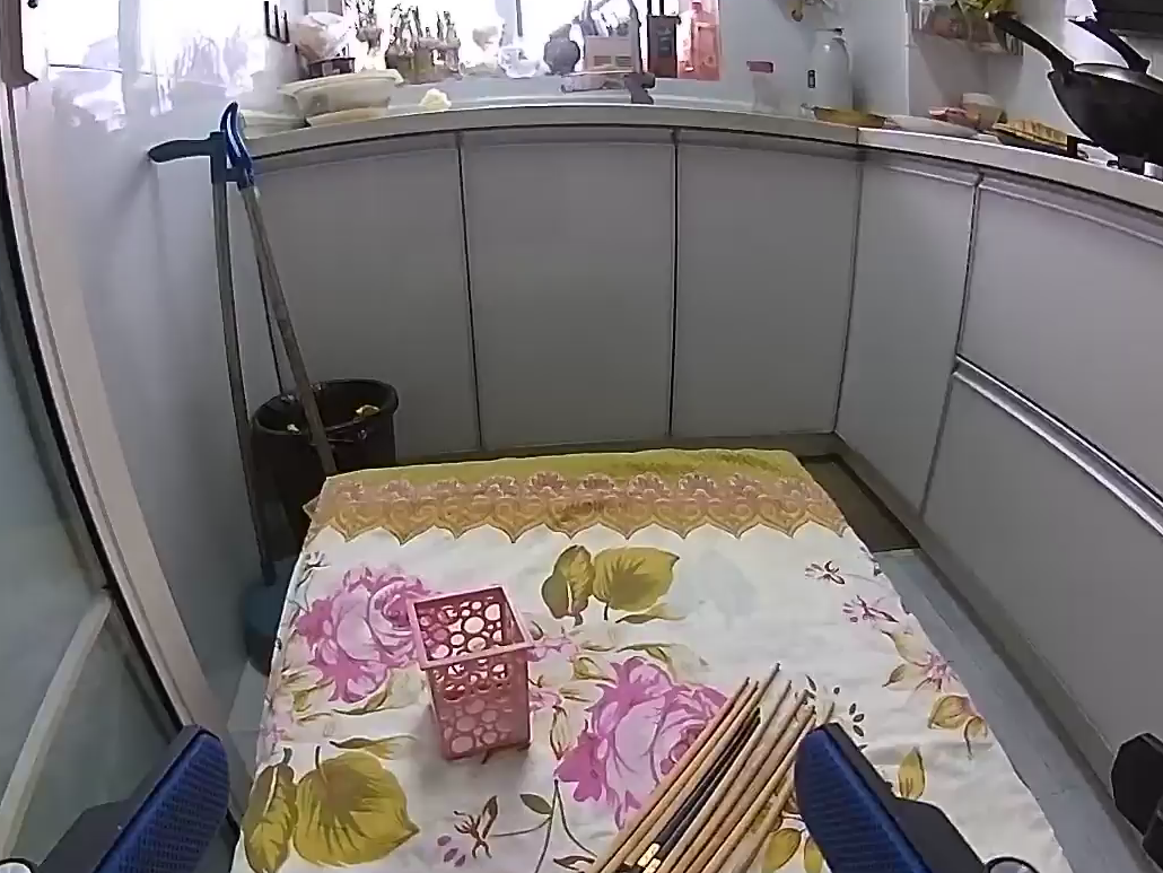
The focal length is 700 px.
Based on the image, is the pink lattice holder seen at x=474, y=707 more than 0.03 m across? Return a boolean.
true
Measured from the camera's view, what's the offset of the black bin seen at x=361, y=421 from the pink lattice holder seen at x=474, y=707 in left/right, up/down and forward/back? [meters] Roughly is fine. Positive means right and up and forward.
(-0.22, +0.31, +0.61)
